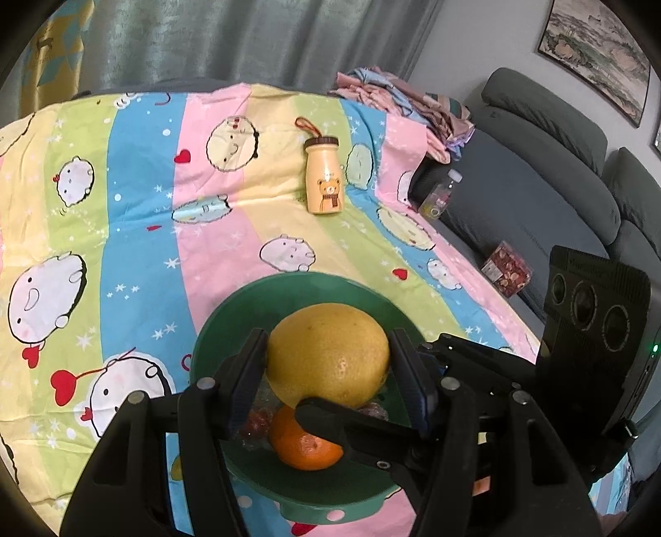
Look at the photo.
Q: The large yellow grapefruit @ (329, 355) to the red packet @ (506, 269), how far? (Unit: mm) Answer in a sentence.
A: The red packet @ (506, 269) lies at a distance from the large yellow grapefruit @ (329, 355) of about 614mm.
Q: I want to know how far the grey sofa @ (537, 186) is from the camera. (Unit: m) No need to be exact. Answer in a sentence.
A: From where the picture was taken, the grey sofa @ (537, 186) is about 0.57m away.
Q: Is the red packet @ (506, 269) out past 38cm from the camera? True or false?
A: true
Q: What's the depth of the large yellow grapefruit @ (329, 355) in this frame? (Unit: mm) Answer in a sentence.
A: The large yellow grapefruit @ (329, 355) sits 95mm from the camera.
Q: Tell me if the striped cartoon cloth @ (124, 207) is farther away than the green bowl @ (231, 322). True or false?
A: true
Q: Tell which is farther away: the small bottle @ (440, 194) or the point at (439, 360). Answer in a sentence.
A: Of the small bottle @ (440, 194) and the point at (439, 360), the one sitting further away is the small bottle @ (440, 194).
